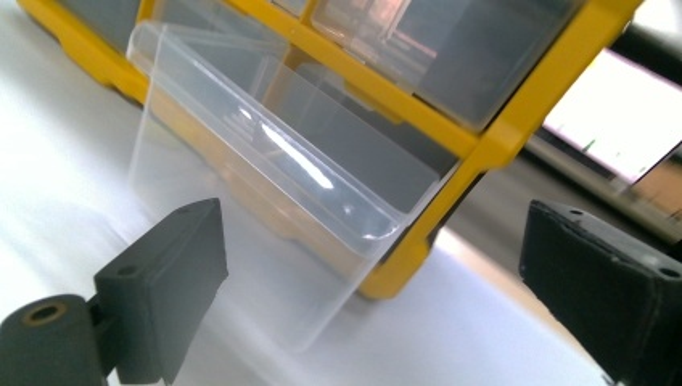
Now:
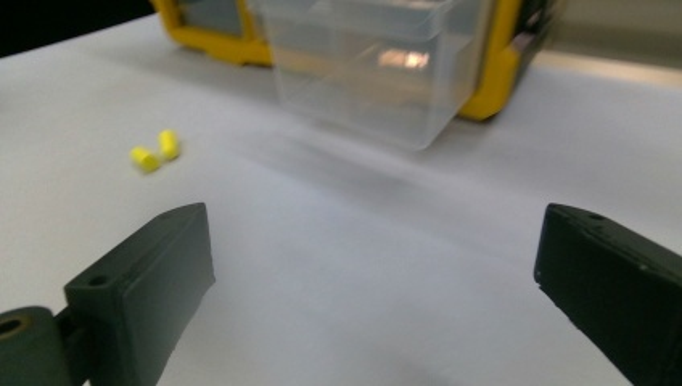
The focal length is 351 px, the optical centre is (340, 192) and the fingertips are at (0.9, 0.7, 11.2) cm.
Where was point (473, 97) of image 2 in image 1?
[374, 273]
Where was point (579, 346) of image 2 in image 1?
out of view
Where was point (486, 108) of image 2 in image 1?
[380, 290]
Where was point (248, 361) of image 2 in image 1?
out of view
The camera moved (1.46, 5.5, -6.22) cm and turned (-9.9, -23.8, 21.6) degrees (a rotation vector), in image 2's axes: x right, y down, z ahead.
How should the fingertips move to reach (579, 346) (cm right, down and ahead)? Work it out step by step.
In image 1: out of view, so can't triangulate
Depth by eye ~ 13.7 cm
Right of the camera ~ 9.5 cm
Down from the camera ~ 6.1 cm
Offset = (right, down, depth) - fingertips = (9.5, 6.1, 13.7) - (0.9, 0.7, 11.2) = (8.6, 5.4, 2.5) cm
Would closing now pinch that exact spot? no
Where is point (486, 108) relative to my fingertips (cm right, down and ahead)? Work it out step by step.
In image 1: (380, 290)
Lens distortion: small
Without the rotation = (380, 290) rotated by (9.9, 23.8, -21.6) degrees = (566, 184)
Parallax in x = 566 - 486 = 80 px
Pixels from centre = 566 - 340 = 226 px
Depth = (focal length * move right - pixels from centre * move ahead) / parallax = (351 * 1.46 - 226 * (-6.22)) / 80 = (512.46 - (-1405.72)) / 80 = 1918.18 / 80 = 24.0 cm
Right of the camera = (x - centre x) * depth / focal length = (486 - 340) * 24.0 / 351 = 10.0 cm
Down from the camera = (y - centre y) * depth / focal length = (108 - 192) * 24.0 / 351 = -5.7 cm
Offset = (right, down, depth) - fingertips = (10.0, -5.7, 24.0) - (0.9, 0.7, 11.2) = (9.1, -6.4, 12.8) cm
Would closing now pinch that exact spot? no
